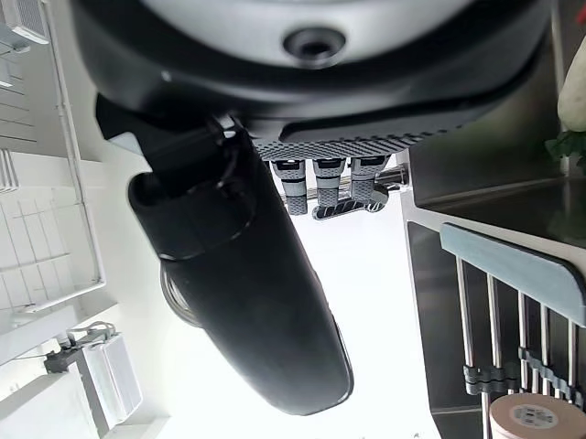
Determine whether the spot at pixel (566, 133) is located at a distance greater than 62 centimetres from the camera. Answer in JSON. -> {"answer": false}
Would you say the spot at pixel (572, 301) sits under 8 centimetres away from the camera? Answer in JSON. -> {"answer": false}
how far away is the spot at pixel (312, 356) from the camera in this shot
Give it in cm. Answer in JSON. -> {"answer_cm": 8.2}
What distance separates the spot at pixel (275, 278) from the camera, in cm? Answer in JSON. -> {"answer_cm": 6.9}
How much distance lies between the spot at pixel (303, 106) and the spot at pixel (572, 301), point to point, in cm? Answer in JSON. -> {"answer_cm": 19.9}
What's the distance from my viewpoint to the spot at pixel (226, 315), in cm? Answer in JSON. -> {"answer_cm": 7.2}
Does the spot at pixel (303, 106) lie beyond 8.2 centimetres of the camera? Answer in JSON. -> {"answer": false}
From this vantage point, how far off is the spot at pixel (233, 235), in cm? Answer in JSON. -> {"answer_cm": 6.3}
